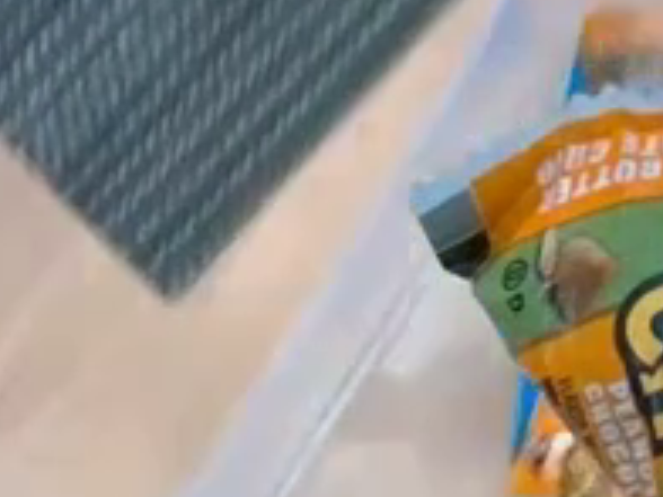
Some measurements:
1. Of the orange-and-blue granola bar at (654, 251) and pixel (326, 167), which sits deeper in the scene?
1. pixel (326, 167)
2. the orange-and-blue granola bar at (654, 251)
1
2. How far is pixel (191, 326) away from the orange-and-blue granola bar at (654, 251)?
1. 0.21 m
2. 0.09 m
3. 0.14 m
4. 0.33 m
1
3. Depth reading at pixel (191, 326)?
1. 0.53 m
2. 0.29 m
2
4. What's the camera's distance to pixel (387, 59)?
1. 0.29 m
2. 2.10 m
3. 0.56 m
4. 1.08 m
1
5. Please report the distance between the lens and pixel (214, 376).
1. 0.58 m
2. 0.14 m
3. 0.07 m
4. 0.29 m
4
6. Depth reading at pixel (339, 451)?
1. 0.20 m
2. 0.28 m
2
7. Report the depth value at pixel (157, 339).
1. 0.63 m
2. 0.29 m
2
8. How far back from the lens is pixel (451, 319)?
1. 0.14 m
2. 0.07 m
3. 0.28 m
3
